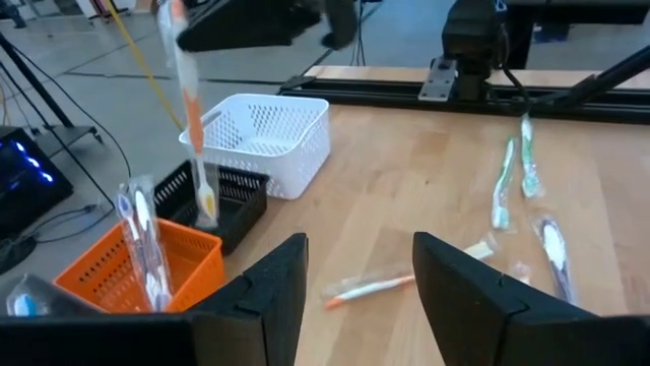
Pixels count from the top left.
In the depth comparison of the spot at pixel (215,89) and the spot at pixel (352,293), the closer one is the spot at pixel (352,293).
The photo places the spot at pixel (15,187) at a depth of 1.892 m.
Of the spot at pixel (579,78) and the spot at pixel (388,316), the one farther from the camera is the spot at pixel (579,78).
